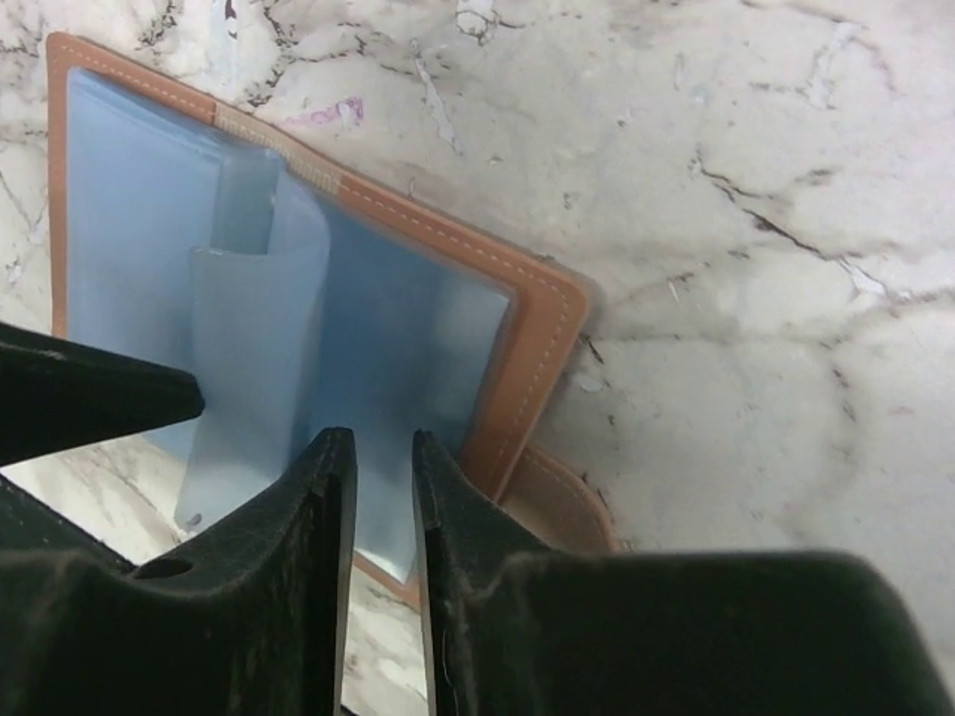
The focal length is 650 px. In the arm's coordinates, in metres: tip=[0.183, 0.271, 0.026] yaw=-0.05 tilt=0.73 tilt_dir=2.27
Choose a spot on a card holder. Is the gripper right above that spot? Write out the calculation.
Card holder: at (254, 272)
Where the gripper would land: (402, 429)
Offset right in the picture ≈ -0.033 m
Offset up in the picture ≈ 0.037 m
Picture right, in the arm's axes = (cos(yaw), sin(yaw)) = (cos(-0.05), sin(-0.05)) = (0.999, -0.050)
Picture up, in the arm's axes = (-sin(yaw), cos(yaw)) = (0.050, 0.999)
Move = offset right × picture right + offset up × picture up = -0.033 × (0.999, -0.050) + 0.037 × (0.050, 0.999) = (-0.031, 0.039) m
New position = tip + move = (0.183, 0.271) + (-0.031, 0.039) = (0.152, 0.310) m
Distance to move = √((-0.031)² + 0.039²) = 0.050 m
Lined up (within 0.02 m)? 0.050 ≥ 0.02, so no
